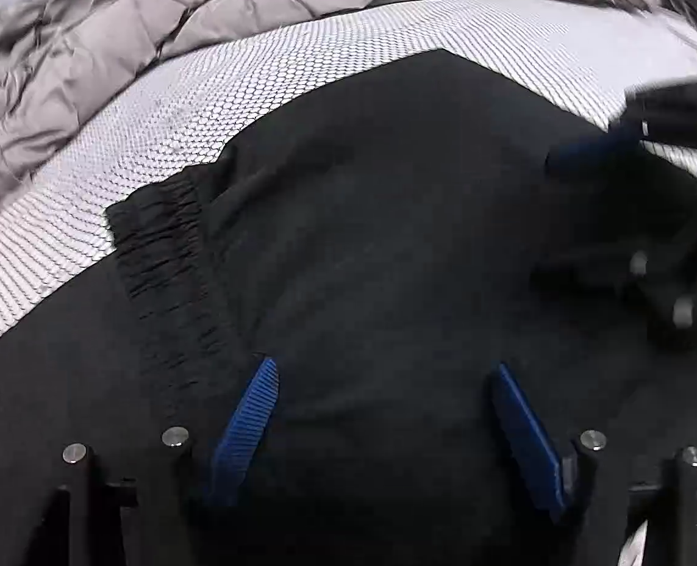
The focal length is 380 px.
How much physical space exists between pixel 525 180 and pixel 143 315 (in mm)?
200

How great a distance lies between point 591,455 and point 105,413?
6.65 inches

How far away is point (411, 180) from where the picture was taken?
18.3cm

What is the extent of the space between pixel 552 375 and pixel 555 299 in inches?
1.33

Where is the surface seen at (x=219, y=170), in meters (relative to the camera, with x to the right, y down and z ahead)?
(-0.077, -0.065, 0.206)

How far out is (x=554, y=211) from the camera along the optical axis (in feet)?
0.53

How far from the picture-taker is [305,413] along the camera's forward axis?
0.12 m

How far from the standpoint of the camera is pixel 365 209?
0.573 ft

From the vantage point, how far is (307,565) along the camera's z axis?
93mm

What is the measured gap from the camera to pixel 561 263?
0.457 ft

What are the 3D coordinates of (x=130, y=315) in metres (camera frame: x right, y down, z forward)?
(-0.102, 0.016, 0.155)

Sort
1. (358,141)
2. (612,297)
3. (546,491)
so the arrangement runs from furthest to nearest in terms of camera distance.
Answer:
1. (358,141)
2. (612,297)
3. (546,491)

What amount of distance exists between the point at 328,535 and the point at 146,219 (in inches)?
6.64

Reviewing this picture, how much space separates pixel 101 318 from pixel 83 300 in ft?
0.07

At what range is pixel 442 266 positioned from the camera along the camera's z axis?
15.3 cm

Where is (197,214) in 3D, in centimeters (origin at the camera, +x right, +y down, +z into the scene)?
(-7.9, -3.5, 18.3)

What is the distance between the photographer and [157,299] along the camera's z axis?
0.514ft

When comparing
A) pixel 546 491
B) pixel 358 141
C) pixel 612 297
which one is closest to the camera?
pixel 546 491

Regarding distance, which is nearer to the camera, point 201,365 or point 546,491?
point 546,491

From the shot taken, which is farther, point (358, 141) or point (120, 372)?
point (358, 141)

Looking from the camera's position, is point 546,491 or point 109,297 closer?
point 546,491

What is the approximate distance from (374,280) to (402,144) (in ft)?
0.30

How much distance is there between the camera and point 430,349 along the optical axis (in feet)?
0.44
